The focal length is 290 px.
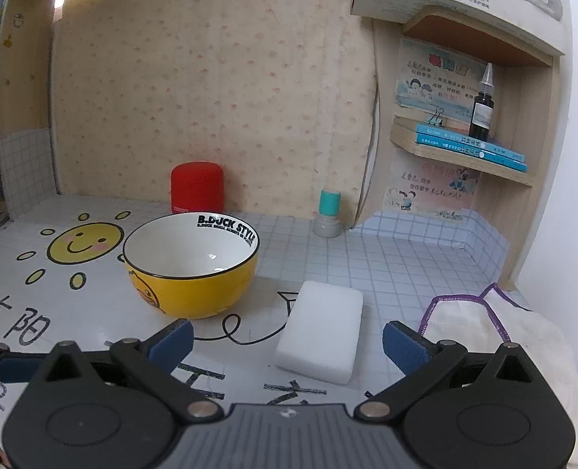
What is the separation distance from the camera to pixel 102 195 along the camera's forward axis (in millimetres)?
478

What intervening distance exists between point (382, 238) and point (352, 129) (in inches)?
6.40

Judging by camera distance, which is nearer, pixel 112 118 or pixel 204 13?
pixel 204 13

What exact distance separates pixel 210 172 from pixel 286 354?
0.273 meters

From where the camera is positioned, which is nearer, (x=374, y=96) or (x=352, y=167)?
(x=374, y=96)

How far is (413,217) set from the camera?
405 mm

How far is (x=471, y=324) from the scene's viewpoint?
24.3cm

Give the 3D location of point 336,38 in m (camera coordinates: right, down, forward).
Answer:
(0.063, -0.262, 0.324)

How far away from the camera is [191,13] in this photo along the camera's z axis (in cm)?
32.1

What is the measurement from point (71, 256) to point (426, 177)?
0.488 m

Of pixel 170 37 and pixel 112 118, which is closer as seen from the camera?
pixel 170 37

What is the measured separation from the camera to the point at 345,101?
0.362 m

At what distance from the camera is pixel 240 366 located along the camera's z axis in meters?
0.200

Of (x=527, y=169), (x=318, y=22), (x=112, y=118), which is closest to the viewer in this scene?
(x=527, y=169)

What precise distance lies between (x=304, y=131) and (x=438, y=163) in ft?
0.631

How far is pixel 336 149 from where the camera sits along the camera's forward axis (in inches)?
15.64

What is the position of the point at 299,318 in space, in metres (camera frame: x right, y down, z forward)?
(0.008, 0.067, 0.228)

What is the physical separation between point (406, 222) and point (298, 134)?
20.1 cm

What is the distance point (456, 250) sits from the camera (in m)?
0.403

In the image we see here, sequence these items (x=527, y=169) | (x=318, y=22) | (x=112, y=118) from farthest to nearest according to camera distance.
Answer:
(x=112, y=118) → (x=318, y=22) → (x=527, y=169)

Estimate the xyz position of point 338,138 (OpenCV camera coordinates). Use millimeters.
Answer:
(68, -133, 389)

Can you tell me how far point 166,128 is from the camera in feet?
1.349

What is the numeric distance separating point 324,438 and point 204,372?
0.571ft
